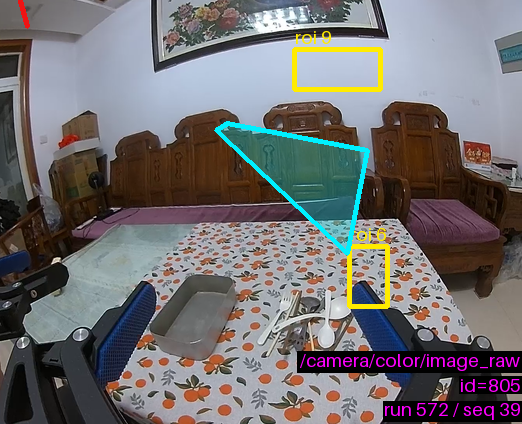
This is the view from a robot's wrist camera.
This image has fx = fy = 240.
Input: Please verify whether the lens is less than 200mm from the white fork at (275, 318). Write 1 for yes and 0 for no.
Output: 0
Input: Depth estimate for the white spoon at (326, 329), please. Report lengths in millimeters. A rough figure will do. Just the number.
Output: 410
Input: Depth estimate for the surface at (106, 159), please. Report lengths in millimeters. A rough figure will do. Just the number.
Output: 1987
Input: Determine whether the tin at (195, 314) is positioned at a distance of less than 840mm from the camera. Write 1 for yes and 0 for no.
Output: 1
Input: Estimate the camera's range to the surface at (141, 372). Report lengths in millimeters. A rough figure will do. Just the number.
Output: 329
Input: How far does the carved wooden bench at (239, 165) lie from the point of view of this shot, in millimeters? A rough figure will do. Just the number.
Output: 1634
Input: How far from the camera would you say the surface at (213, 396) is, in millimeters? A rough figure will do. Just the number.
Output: 293
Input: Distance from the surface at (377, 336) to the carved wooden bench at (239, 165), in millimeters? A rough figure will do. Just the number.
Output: 1608
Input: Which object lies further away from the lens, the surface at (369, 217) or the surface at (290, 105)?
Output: surface at (290, 105)
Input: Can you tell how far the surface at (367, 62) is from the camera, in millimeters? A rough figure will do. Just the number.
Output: 1273
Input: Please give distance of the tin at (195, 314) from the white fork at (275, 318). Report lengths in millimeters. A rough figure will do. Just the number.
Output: 180
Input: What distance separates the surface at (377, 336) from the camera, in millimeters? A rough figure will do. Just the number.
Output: 83
